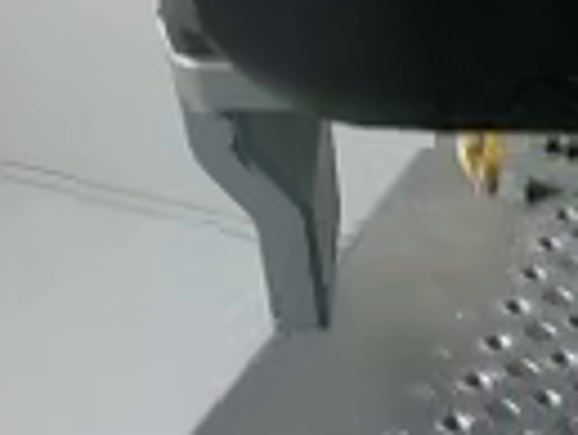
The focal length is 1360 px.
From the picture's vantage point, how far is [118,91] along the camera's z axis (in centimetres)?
171.1

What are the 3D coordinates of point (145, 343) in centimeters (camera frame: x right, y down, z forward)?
(-15.8, 14.0, 155.3)

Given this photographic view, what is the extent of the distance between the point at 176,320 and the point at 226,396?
1223mm

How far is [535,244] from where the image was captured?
44.0 cm

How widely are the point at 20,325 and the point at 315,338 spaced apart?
1.23m

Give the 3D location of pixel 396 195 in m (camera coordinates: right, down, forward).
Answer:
(0.037, -0.008, 0.466)

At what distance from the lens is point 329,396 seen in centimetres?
37.1

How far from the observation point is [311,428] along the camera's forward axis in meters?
0.36

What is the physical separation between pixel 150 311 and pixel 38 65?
355mm

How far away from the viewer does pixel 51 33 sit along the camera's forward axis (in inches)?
66.95

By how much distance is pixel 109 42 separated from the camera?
167.5 centimetres

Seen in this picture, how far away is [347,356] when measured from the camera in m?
0.39

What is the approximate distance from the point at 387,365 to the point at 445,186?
10.7 cm

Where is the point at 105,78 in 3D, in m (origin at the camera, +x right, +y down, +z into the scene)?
(-0.222, -0.170, 1.706)

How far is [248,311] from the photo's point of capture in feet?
5.27

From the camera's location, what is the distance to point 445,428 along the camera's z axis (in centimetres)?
36.4
